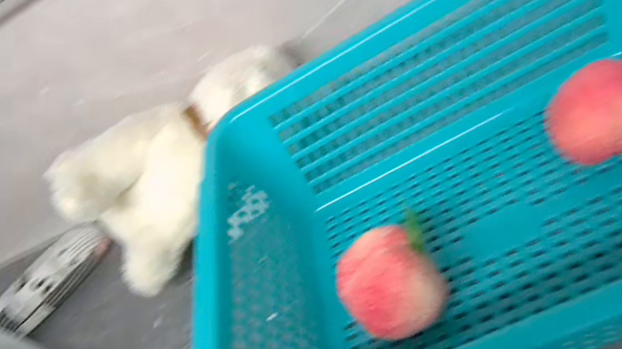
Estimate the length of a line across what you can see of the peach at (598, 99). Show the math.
Actual span ≈ 5.5 cm
Endpoints: (589, 65), (614, 156)
Span in the image = √((614 − 589)² + (156 − 65)²) = 94 px
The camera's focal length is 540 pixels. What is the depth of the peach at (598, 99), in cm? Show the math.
Distance from the camera = focal length × actual span ÷ span in the image = 540 × 5.5 ÷ 94 = 31.6 cm
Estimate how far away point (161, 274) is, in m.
0.473
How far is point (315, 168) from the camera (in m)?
0.449
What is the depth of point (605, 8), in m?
0.384
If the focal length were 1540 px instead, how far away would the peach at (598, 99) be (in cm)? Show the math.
Distance from the camera = focal length × actual span ÷ span in the image = 1540 × 5.5 ÷ 94 = 90.1 cm
